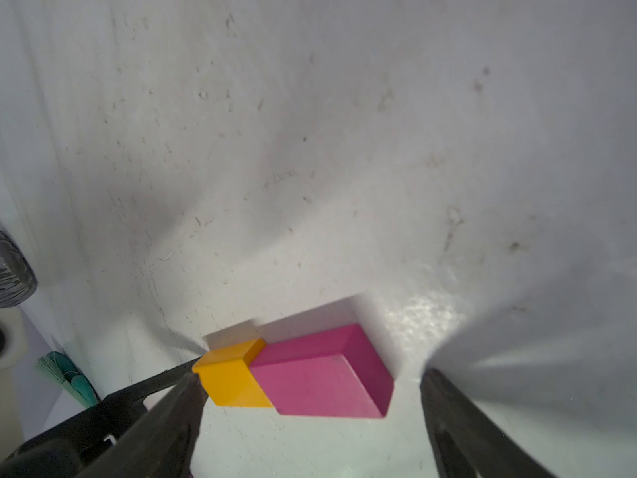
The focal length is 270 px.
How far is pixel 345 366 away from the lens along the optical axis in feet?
0.31

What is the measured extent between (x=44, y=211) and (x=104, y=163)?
0.15m

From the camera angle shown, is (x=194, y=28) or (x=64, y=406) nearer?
(x=194, y=28)

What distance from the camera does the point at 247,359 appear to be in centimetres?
13.0

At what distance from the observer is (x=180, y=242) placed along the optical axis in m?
0.14

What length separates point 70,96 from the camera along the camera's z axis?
138mm

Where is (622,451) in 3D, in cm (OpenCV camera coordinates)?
(8.3, 5.4, 7.7)

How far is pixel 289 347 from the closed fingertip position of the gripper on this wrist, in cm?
2.7

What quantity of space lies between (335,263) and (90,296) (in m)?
0.29

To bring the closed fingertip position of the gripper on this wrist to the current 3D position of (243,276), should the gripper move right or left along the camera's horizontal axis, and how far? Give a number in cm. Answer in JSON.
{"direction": "left", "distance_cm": 3.3}

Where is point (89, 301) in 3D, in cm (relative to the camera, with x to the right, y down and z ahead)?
(-24.1, 6.1, 27.3)

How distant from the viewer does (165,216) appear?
139 millimetres

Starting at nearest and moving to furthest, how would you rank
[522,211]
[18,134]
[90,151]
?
1. [522,211]
2. [90,151]
3. [18,134]

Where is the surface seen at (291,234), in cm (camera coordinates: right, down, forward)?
(-1.1, -0.2, 10.2)

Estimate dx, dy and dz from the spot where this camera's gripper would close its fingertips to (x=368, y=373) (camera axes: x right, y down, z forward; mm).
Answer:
(21, -4, 2)

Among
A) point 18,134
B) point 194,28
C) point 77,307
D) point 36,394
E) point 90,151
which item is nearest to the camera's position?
point 194,28

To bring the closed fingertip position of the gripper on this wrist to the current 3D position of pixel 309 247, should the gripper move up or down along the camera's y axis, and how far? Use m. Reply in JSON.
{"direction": "up", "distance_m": 0.046}

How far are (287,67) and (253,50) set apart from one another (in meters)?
0.01

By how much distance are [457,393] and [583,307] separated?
0.04m

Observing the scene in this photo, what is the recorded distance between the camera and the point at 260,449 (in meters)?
0.20

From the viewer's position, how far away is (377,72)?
0.221 ft

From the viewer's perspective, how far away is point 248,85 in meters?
0.09

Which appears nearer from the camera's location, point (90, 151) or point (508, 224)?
point (508, 224)

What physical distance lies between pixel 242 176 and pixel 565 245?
98 mm

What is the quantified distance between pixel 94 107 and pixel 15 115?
0.12 metres

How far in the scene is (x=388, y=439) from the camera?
4.88 inches
